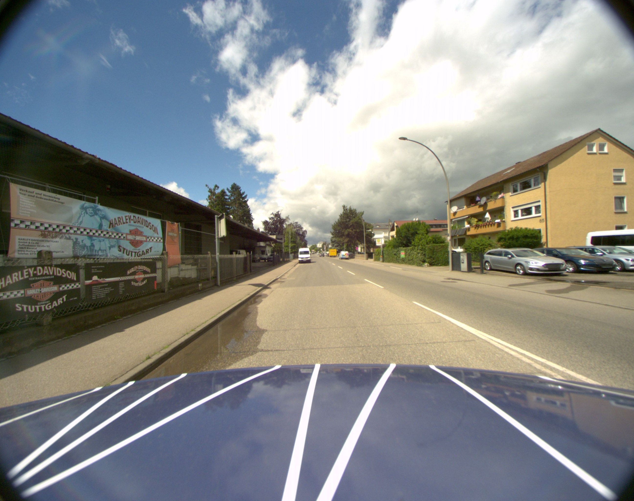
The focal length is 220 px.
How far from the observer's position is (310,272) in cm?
1995

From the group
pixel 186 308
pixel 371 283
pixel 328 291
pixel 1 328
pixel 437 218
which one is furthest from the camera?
pixel 437 218

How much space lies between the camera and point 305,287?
37.0 ft

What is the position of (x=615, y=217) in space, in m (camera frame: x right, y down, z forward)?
(27.87, -3.35, 20.89)

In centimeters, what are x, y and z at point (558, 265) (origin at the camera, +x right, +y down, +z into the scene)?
(1231, 62, 1142)

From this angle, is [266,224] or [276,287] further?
[266,224]

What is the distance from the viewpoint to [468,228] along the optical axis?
3091 centimetres

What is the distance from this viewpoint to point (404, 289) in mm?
9587

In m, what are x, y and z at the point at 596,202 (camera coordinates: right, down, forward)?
(26.05, -4.75, 20.83)

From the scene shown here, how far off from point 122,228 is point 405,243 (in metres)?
24.4

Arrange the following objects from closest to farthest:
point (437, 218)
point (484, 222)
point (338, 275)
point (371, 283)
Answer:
point (371, 283) < point (338, 275) < point (484, 222) < point (437, 218)

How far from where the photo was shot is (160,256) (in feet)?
26.4

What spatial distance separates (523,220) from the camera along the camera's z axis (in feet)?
76.4

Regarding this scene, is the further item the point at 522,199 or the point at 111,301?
the point at 522,199

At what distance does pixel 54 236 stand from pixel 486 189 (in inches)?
1449

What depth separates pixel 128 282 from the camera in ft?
17.7

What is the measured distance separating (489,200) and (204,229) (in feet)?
106

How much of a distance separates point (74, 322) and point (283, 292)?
6530 mm

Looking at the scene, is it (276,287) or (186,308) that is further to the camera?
(276,287)

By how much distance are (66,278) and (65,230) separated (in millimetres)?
1802

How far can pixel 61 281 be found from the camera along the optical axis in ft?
13.1

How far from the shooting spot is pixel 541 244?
2145 centimetres

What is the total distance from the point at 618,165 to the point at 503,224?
32.2 feet
